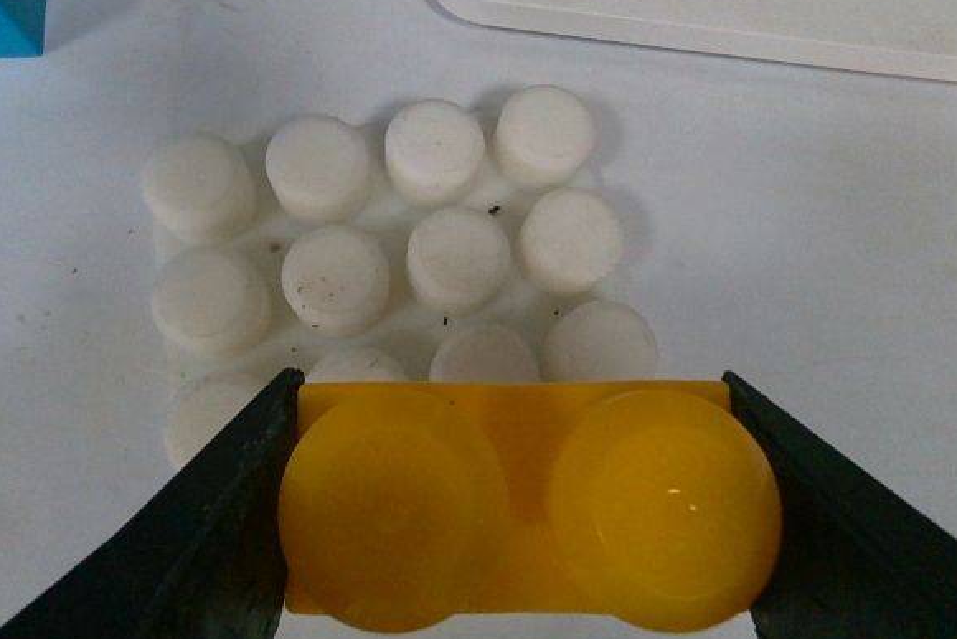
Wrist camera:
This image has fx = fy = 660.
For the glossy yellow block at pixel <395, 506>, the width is 2.8 centimetres.
